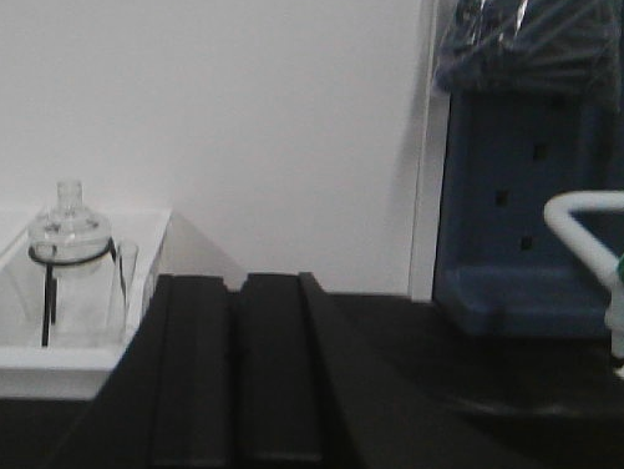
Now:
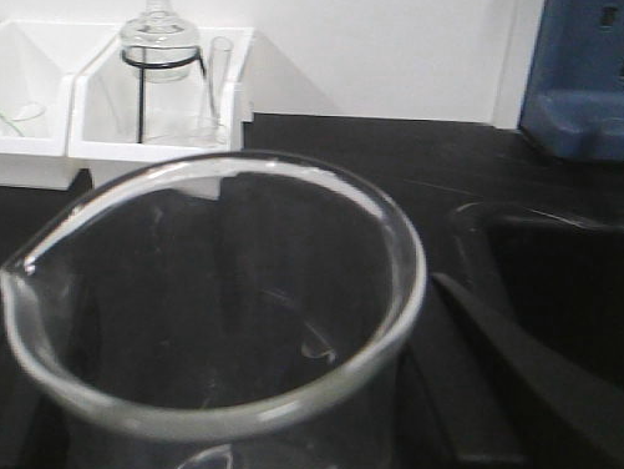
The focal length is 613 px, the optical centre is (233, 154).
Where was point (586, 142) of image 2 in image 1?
[494, 321]
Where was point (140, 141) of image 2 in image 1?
[44, 341]
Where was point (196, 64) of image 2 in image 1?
[107, 256]
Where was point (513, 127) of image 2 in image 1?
[428, 299]
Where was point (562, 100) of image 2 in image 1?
[469, 275]
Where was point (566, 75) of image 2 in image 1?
[469, 250]
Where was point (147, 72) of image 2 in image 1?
[55, 270]
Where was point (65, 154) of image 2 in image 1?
out of view
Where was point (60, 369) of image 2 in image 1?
out of view
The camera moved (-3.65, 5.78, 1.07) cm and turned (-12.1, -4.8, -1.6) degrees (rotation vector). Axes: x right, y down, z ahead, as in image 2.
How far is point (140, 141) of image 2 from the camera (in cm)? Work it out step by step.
In image 1: (44, 341)
Lens distortion: small
Corrected for the turn = (44, 341) rotated by (12.1, 4.8, 1.6) degrees = (102, 199)
Parallax in y = 199 - 141 = 58 px
Pixels from centre = 199 - 154 = 45 px
Depth = (focal length · move down - pixels from centre · move ahead) / parallax = (613 · 5.78 - 45 · 1.07) / 58 = (3543.14 - 48.15) / 58 = 3494.99 / 58 = 60.3 cm
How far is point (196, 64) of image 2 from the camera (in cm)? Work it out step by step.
In image 1: (107, 256)
Lens distortion: small
Corrected for the turn = (107, 256) rotated by (12.1, 4.8, 1.6) degrees = (160, 122)
Parallax in y = 122 - 64 = 58 px
Pixels from centre = 122 - 154 = -32 px
Depth = (focal length · move down - pixels from centre · move ahead) / parallax = (613 · 5.78 - (-32) · 1.07) / 58 = (3543.14 - (-34.24)) / 58 = 3577.38 / 58 = 61.7 cm
